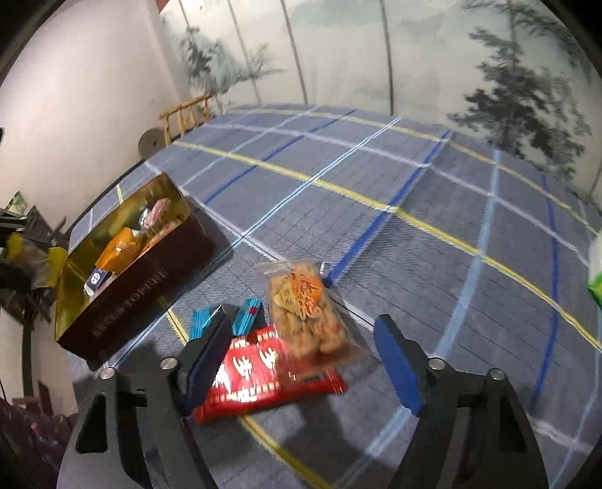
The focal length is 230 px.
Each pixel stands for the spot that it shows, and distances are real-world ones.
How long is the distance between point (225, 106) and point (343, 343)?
2051mm

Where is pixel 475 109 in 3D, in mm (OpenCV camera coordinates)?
(625, -527, 532)

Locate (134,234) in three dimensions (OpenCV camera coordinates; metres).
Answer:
(-0.231, -0.029, 0.258)

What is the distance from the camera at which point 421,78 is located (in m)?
0.60

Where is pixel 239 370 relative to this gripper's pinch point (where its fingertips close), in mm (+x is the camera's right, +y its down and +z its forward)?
(-42, 39, 7)

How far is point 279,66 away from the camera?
0.98 meters

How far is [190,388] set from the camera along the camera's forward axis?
6.2 centimetres

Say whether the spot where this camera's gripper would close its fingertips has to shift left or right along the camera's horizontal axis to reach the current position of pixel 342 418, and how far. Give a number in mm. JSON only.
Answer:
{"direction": "right", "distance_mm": 24}

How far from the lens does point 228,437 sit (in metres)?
0.12

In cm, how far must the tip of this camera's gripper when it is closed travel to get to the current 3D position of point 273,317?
2.4

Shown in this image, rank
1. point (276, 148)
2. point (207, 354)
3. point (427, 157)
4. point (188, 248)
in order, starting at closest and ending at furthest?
point (207, 354), point (188, 248), point (427, 157), point (276, 148)

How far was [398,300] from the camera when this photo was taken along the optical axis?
0.16m

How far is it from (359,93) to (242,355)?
1101 mm

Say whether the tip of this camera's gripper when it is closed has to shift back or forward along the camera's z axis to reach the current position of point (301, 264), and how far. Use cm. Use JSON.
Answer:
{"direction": "forward", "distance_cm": 4.5}

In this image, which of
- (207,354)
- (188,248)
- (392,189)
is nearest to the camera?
(207,354)

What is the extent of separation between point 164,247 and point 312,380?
16.6 centimetres

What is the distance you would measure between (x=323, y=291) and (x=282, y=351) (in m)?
0.05

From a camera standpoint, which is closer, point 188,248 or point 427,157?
point 188,248

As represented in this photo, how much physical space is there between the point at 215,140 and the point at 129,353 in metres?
0.47

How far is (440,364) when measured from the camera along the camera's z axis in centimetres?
6.8

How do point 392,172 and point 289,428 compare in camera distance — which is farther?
point 392,172

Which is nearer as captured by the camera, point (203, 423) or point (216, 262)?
point (203, 423)

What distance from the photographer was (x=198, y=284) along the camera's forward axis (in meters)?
0.21

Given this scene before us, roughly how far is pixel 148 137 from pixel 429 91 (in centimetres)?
310.9

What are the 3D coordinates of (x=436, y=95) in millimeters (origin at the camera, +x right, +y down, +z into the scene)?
(509, -607, 612)

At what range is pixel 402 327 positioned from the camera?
0.481 feet

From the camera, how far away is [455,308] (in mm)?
144
